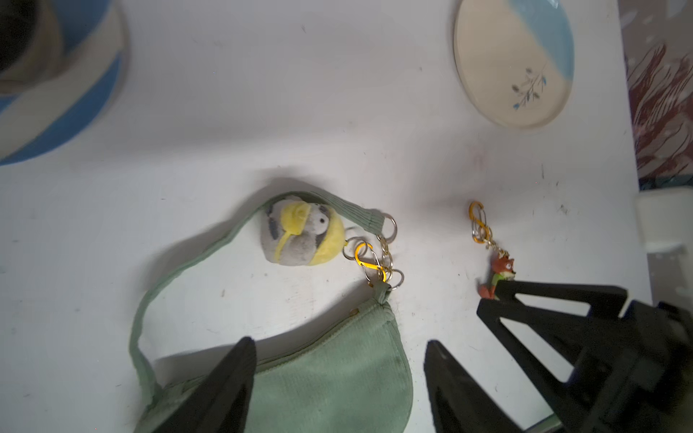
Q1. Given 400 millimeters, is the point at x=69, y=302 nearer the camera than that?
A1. yes

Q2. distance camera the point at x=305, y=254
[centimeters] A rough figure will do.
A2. Roughly 21 centimeters.

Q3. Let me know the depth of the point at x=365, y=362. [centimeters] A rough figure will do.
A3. Depth: 25 centimeters.

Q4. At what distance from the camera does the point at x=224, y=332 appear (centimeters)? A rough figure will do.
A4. Its depth is about 24 centimeters.

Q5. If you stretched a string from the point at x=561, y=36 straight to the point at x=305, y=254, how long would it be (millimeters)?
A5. Approximately 468 millimeters.

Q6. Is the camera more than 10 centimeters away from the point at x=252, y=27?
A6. yes

